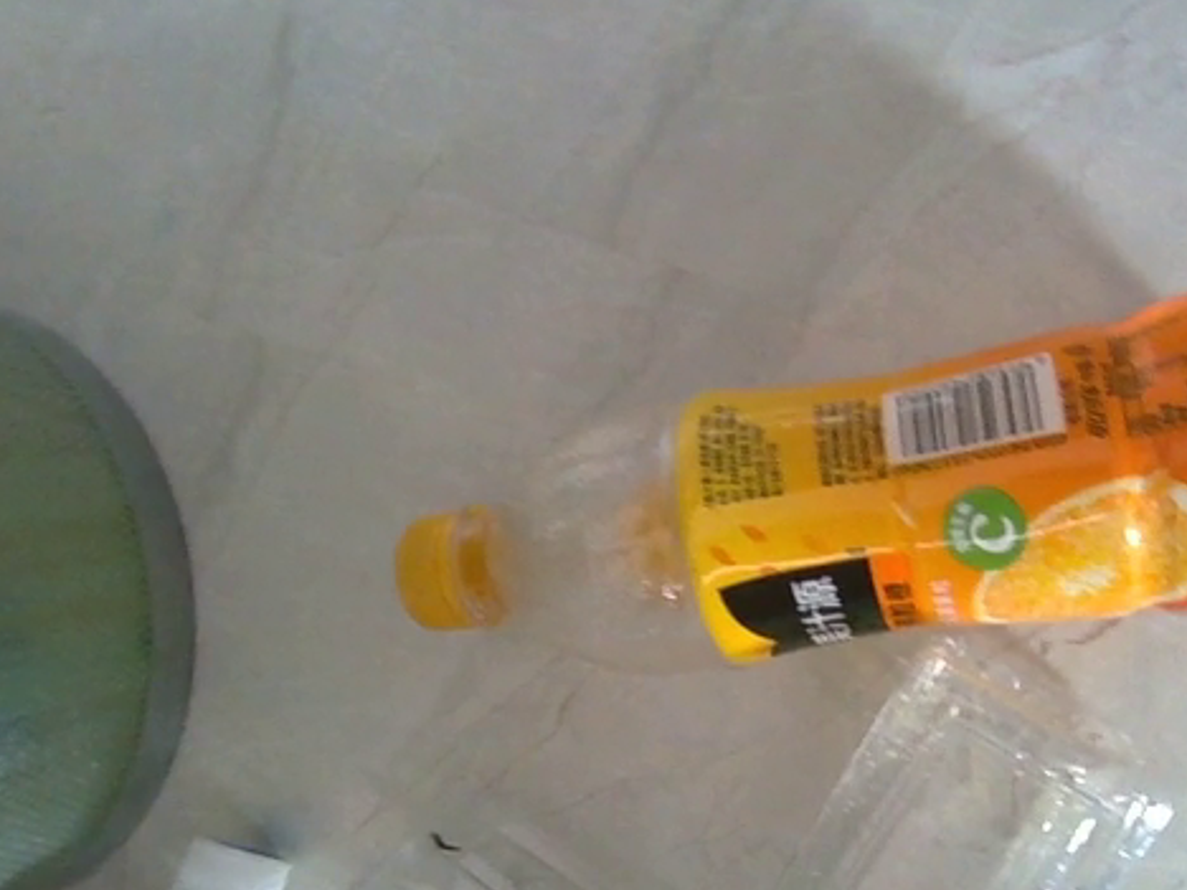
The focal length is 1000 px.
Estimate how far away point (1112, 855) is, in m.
0.24
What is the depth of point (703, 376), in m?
0.27
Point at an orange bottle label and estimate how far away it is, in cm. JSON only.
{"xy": [1147, 460], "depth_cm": 17.9}
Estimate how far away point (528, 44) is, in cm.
27.5
